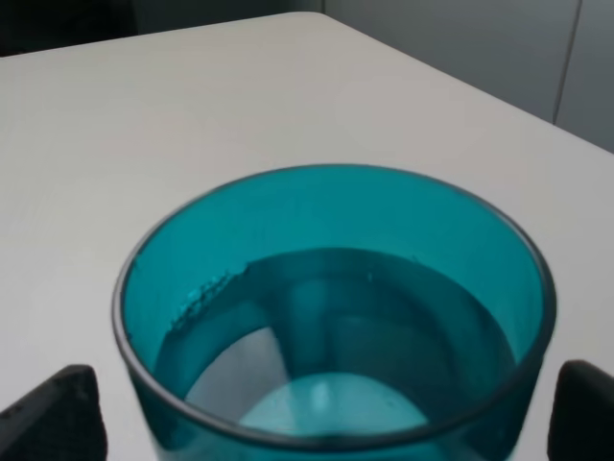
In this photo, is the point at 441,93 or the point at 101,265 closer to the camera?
the point at 101,265

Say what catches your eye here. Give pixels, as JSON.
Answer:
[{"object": "cup", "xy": [331, 316]}]

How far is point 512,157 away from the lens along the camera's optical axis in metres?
0.33

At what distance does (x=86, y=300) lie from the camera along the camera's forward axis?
0.24 metres

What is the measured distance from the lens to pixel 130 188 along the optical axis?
1.037ft

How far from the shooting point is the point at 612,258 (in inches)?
9.90

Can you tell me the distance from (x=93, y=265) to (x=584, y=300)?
209 mm

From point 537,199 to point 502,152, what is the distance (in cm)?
5.0

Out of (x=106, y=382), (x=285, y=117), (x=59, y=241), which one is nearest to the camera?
(x=106, y=382)

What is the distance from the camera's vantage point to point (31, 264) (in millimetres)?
265

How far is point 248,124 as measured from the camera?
0.38m

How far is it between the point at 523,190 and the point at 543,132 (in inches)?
2.74

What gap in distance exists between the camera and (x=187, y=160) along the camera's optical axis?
340mm

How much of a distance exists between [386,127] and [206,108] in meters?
0.13

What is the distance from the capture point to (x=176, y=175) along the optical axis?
1.072 feet

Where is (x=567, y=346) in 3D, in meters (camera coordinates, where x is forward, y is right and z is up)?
(0.212, 0.096, -0.041)

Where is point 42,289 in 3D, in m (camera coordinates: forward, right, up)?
(0.251, -0.113, -0.024)

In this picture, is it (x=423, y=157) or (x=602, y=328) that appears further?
(x=423, y=157)
